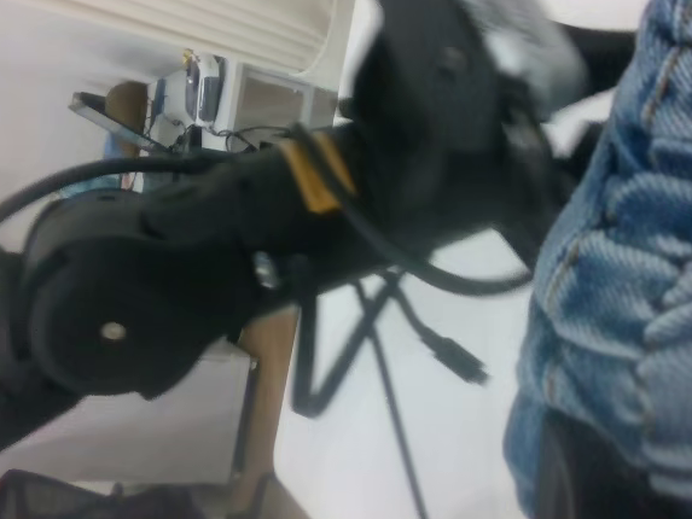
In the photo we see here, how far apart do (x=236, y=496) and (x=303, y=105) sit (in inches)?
76.31

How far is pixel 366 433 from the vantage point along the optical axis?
645mm

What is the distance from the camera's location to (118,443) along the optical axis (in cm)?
290.4

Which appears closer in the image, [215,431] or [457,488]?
[457,488]

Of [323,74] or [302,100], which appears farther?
[302,100]

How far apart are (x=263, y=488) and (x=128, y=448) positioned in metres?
0.573

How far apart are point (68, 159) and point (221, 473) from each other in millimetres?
1415

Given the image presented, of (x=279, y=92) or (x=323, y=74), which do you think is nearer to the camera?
(x=323, y=74)

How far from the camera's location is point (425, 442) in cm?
56.5

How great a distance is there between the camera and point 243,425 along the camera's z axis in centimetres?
307.5

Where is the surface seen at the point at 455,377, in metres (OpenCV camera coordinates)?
(0.081, 0.087, 0.541)

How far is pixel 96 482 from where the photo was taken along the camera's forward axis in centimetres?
286.0

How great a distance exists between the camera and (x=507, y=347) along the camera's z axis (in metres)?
0.494

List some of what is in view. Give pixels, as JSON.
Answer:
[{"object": "gathered waistband", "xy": [649, 284]}]

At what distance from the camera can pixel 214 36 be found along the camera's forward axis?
87.7cm

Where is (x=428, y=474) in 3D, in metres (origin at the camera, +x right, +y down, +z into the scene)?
(0.062, 0.163, 0.556)

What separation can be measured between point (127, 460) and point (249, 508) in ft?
1.713

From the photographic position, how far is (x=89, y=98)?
248.2cm
